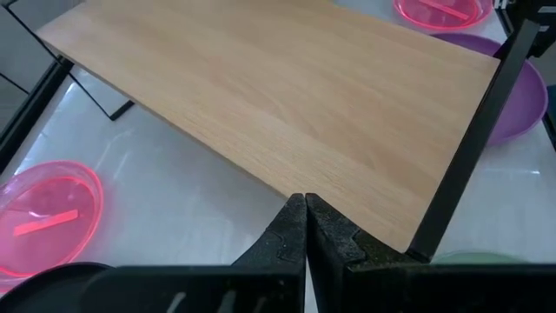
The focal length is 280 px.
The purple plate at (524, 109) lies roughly 15.9 inches from the fingertips.
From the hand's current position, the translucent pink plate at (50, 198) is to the left.
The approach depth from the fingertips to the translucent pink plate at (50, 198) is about 8.9 inches.
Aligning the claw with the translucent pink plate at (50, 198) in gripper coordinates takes 12.3 inches left and 4.6 inches down.
